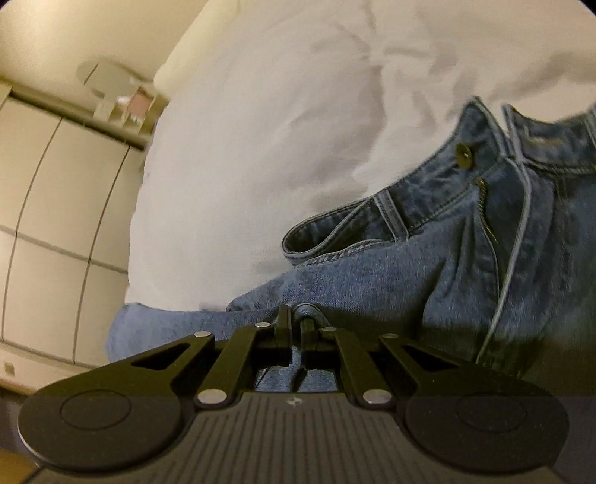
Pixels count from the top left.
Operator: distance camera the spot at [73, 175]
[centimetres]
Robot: Around 131.6 centimetres.
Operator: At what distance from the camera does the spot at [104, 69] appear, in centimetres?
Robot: It's roughly 92.3 centimetres from the lens.
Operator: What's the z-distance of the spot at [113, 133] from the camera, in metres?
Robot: I'd estimate 1.436 metres.
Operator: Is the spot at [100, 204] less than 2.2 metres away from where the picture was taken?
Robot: Yes.
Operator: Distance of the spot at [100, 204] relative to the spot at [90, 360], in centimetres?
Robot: Straight line: 107.8 centimetres.
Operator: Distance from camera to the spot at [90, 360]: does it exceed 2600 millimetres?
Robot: No.
